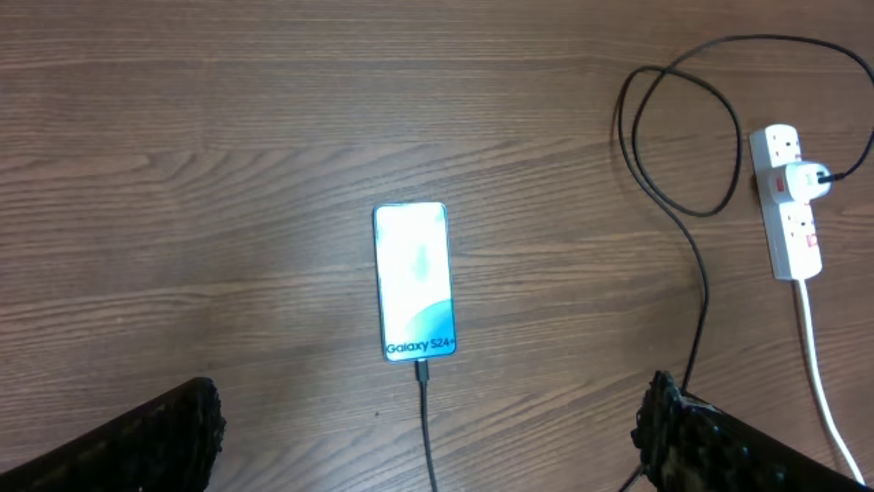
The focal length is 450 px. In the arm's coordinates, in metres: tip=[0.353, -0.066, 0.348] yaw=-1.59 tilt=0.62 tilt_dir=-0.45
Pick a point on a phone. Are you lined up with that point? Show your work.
Phone: pixel (411, 224)
Going straight down, the gripper lands at: (331, 316)
Offset right in the image ≈ 0.076 m
Offset up in the image ≈ 0.092 m
Image right, in the arm's axes = (cos(yaw), sin(yaw)) = (cos(-1.59), sin(-1.59)) = (-0.019, -1.000)
Image up, in the arm's axes = (-sin(yaw), cos(yaw)) = (1.000, -0.019)
Move = offset right · image right + offset up · image up = 0.076 · (-0.019, -1.000) + 0.092 · (1.000, -0.019) = (0.091, -0.078) m
Target = tip + move = (0.353, -0.066) + (0.091, -0.078) = (0.444, -0.144) m
Length of the move = √(0.091² + (-0.078)²) = 0.120 m
Lined up (within 0.02 m)? 0.120 ≥ 0.02, so no
